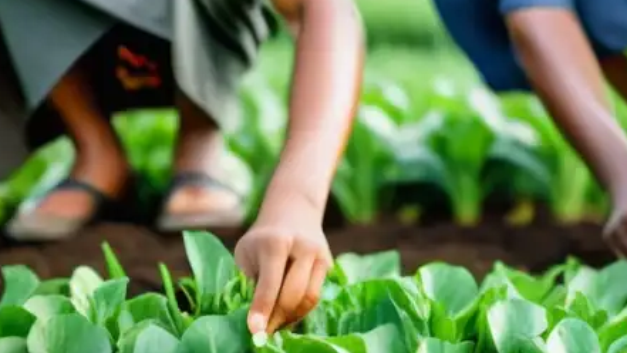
How far away from the viewer does the sandal located at (61, 222) sit? Give it in feet.

Roughly 9.3 ft

